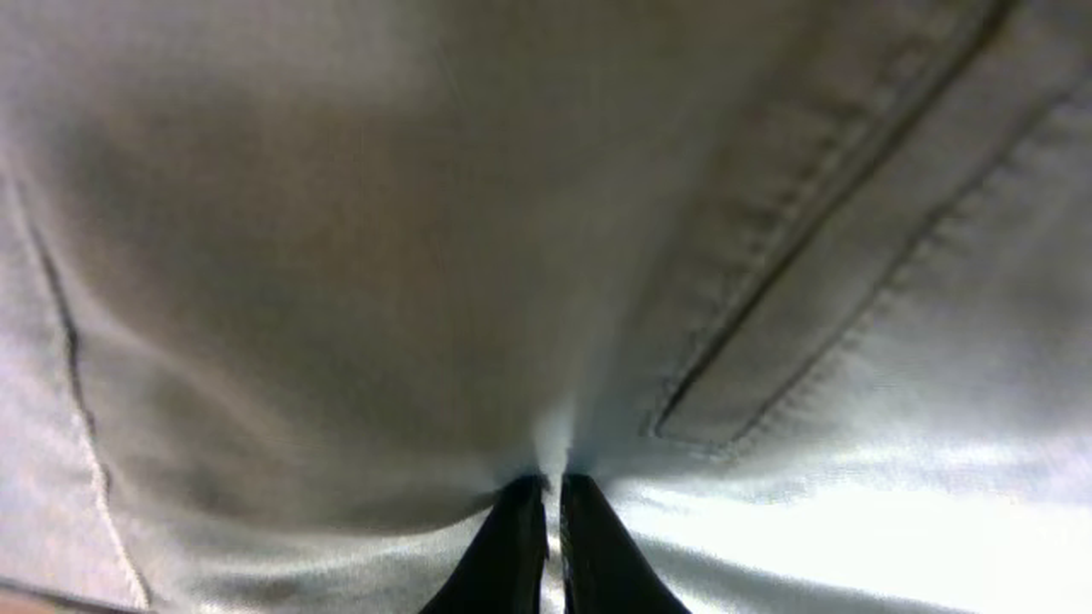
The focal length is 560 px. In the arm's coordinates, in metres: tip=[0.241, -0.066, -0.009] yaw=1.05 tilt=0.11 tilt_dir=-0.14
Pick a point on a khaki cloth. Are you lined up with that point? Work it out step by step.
Khaki cloth: at (343, 256)
Where the gripper would land: (544, 478)
Gap right in the picture ≈ -0.027 m
Gap up in the picture ≈ 0.045 m
Picture right, in the arm's axes = (cos(yaw), sin(yaw)) = (cos(1.05), sin(1.05)) = (0.498, 0.867)
Picture up, in the arm's axes = (-sin(yaw), cos(yaw)) = (-0.867, 0.498)
Move = gap right × picture right + gap up × picture up = -0.027 × (0.498, 0.867) + 0.045 × (-0.867, 0.498) = (-0.052, -0.001) m
Target = tip + move = (0.241, -0.066) + (-0.052, -0.001) = (0.189, -0.067) m
Length of the move = √((-0.052)² + (-0.001)²) = 0.052 m
Lined up (within 0.02 m)? 0.052 ≥ 0.02, so no
